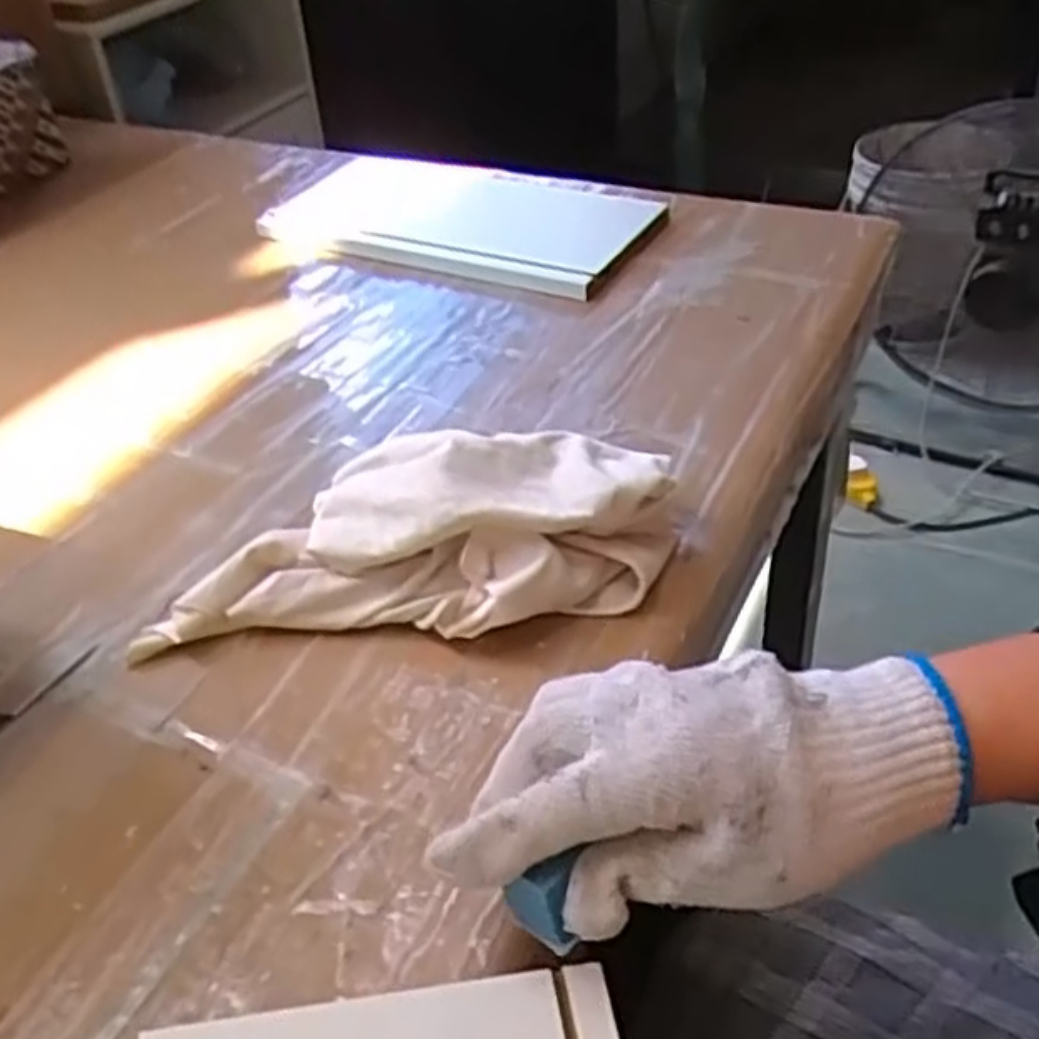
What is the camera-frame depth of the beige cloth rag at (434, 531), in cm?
47.8
